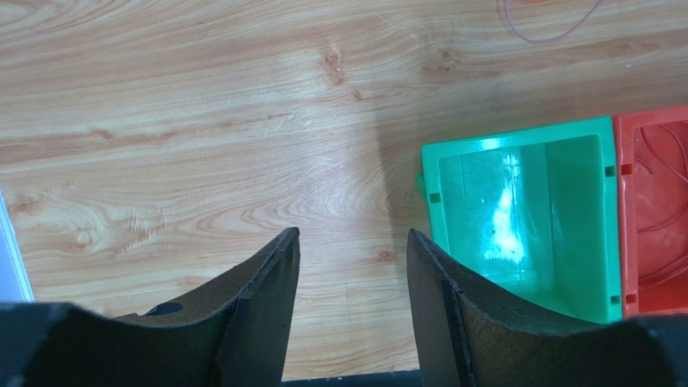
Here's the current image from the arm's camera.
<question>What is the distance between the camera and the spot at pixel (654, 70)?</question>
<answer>11.4in from the camera.</answer>
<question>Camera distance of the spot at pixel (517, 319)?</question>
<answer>It's 2.6in away.</answer>
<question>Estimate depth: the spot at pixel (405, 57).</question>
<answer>It's roughly 12.0in from the lens.</answer>
